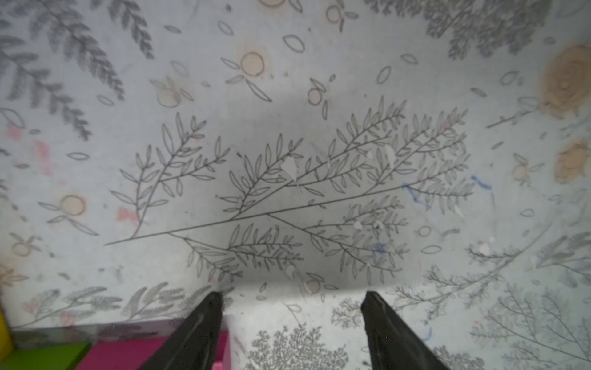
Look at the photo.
### How far away does the point at 284,353 sit from the point where this was shot in meters? Number only.
0.110

### please estimate depth for the point at 309,298
I need it in meters. Number only.
0.105

### Range to the point at 484,47 in meters? Number only.
0.089

### The point at 283,285 and the point at 284,353: distance in meters? Number only.
0.039

